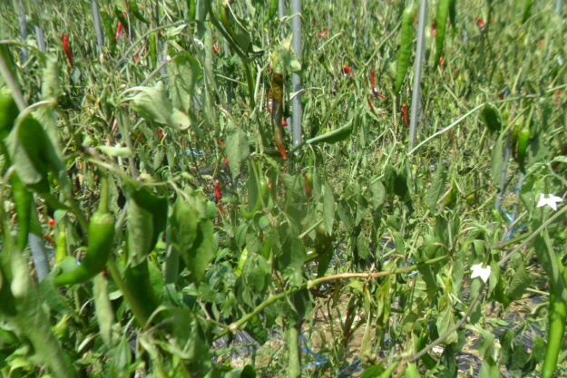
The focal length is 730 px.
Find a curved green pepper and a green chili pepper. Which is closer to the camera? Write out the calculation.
Curved green pepper: at (555, 329), depth ~ 78.9 cm
Green chili pepper: at (95, 244), depth ~ 56.2 cm
Depths: 56.2 < 78.9
Answer: green chili pepper
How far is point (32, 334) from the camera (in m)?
0.56
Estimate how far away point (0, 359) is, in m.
0.69
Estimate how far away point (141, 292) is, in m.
0.62
